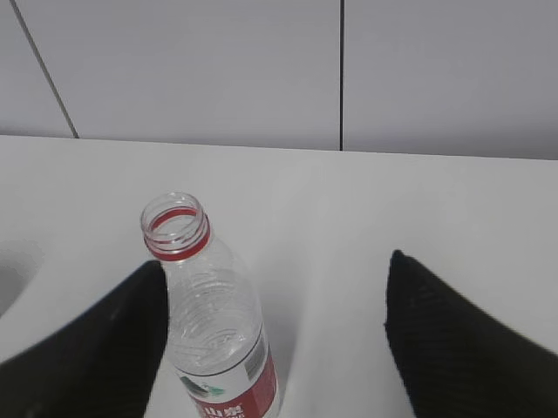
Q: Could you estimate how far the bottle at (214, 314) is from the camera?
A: Depth: 23.0 centimeters.
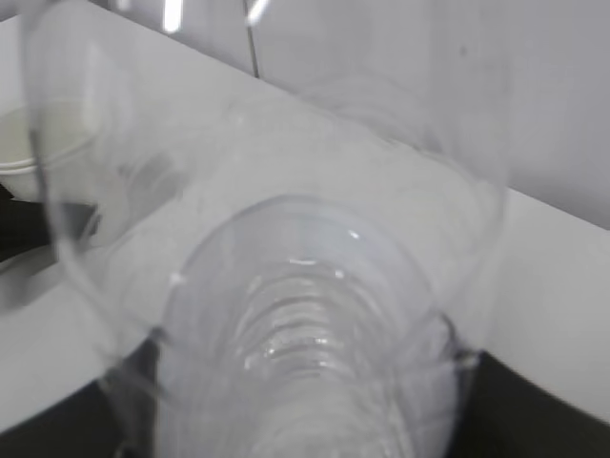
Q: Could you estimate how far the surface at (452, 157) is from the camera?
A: Depth: 36.2 centimeters.
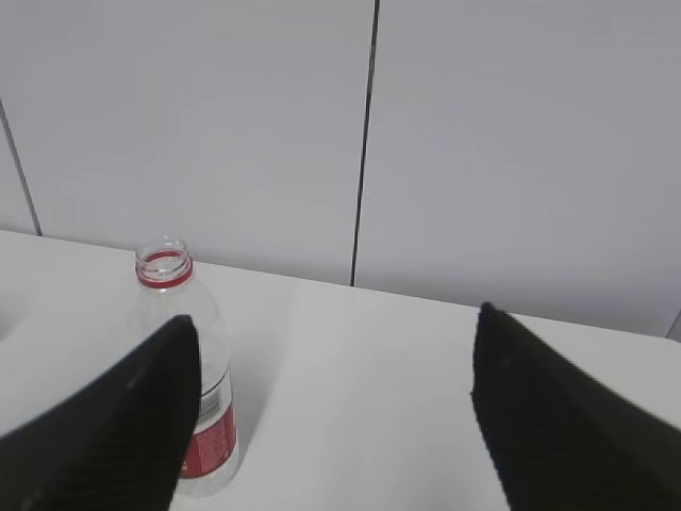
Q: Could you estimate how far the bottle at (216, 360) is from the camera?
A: Depth: 34.3 centimeters.
